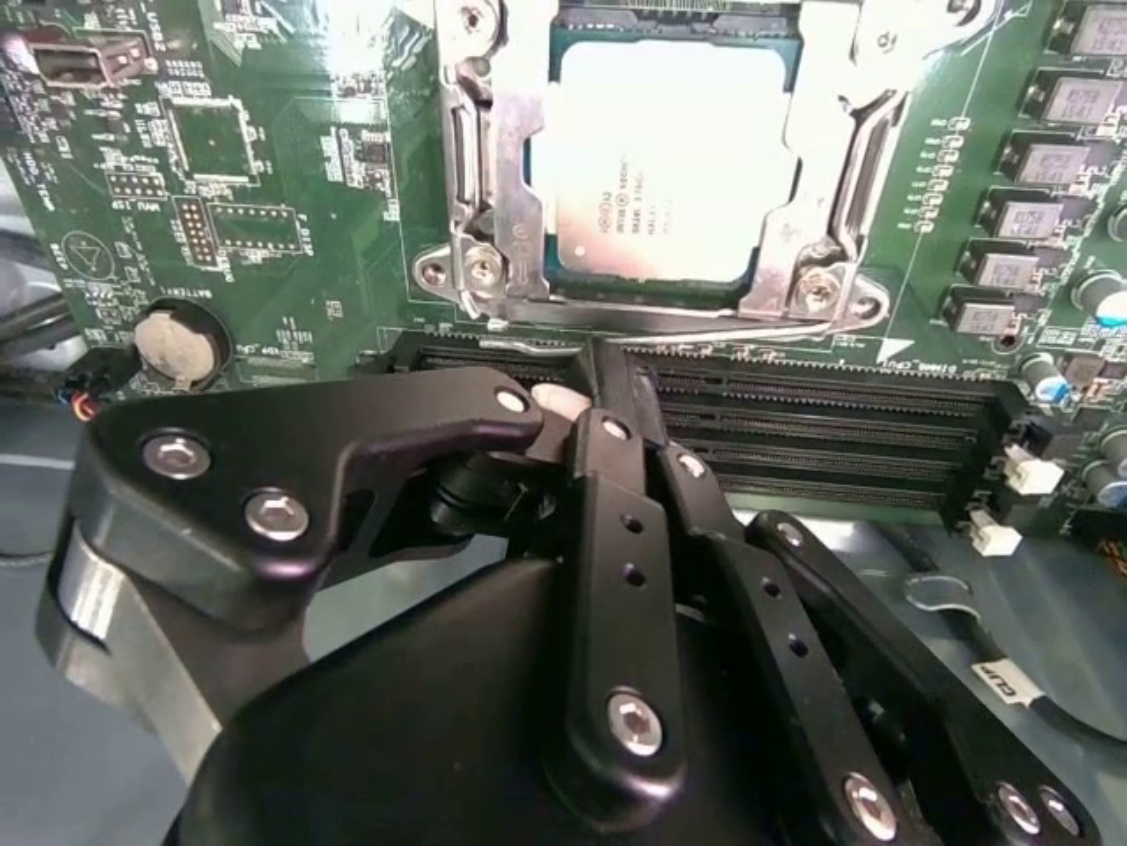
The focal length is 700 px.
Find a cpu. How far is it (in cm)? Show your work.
Location: (661, 168)
Edge pixels: (552, 156), (793, 165)
Size in the image = sqrt((793 - 552)**2 + (165 - 156)**2) = 241 px
Real size ~ 4.5 cm
Depth = focal length * real size / size in the image = 700 * 4.5 / 241 = 13.1 cm
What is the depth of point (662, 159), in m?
0.129
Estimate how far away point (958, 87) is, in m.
0.123
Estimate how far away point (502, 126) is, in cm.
13.0
